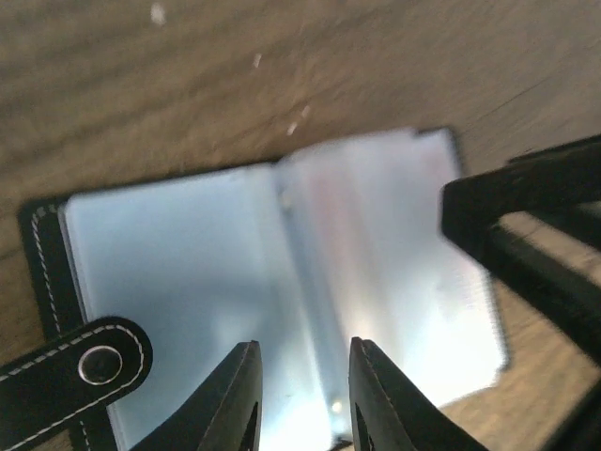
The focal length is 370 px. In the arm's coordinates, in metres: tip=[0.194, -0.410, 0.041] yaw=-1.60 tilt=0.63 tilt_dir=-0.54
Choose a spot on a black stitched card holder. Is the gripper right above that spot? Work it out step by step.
Black stitched card holder: at (169, 281)
Spot straight below the gripper: (281, 345)
Offset right in the picture ≈ -0.034 m
Offset up in the picture ≈ 0.021 m
Picture right, in the arm's axes = (cos(yaw), sin(yaw)) = (cos(-1.60), sin(-1.60)) = (-0.029, -1.000)
Picture up, in the arm's axes = (-sin(yaw), cos(yaw)) = (1.000, -0.029)
Move = offset right × picture right + offset up × picture up = -0.034 × (-0.029, -1.000) + 0.021 × (1.000, -0.029) = (0.022, 0.033) m
New position = tip + move = (0.194, -0.410) + (0.022, 0.033) = (0.216, -0.377) m
Distance to move = √(0.022² + 0.033²) = 0.040 m
Lined up (within 0.02 m)? 0.040 ≥ 0.02, so no
